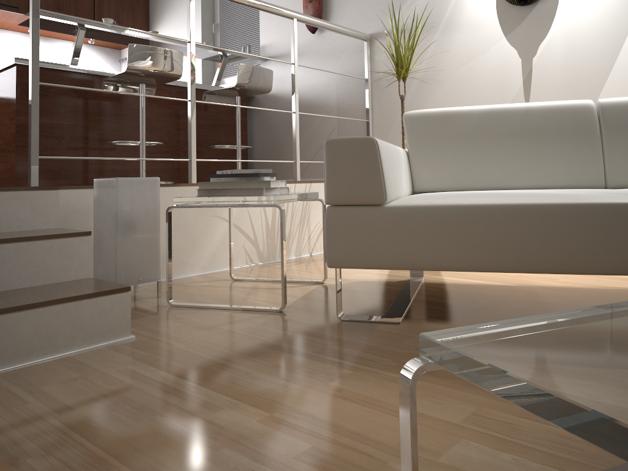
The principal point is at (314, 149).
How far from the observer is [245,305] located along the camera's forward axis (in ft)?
6.43

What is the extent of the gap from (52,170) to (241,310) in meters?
2.11

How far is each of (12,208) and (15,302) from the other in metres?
0.52

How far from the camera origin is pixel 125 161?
3.78 meters

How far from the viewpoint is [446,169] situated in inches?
82.6

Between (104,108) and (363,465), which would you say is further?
(104,108)

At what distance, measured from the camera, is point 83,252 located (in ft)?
5.70

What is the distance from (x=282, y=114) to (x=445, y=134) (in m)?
2.46

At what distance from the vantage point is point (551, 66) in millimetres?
3019

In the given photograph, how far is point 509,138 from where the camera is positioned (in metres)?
2.06

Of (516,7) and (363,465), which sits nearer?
(363,465)

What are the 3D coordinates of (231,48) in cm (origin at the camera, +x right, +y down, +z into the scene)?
(-79, -97, 515)

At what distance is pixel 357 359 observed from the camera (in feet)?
4.42

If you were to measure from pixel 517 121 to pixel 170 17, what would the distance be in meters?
4.42

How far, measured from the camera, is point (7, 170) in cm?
332

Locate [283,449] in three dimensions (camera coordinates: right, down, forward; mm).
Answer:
(-51, 503, 899)

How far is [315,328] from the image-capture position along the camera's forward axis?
1637 millimetres

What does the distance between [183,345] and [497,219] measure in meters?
0.93

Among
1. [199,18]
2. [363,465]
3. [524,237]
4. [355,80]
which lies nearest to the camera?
[363,465]

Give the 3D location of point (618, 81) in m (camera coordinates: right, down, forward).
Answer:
(1.58, -0.35, 2.79)

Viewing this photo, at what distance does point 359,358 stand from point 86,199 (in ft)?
4.73

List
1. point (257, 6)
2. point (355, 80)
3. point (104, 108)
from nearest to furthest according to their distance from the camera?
point (257, 6) → point (104, 108) → point (355, 80)
